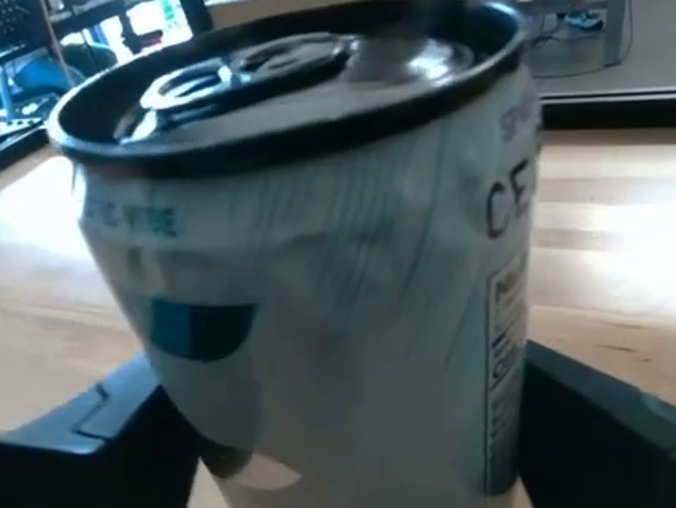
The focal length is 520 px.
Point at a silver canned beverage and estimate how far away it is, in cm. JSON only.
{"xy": [305, 150], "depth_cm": 4.9}
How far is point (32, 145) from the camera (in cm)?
61.1
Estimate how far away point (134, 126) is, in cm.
7.1
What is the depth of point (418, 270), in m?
0.06
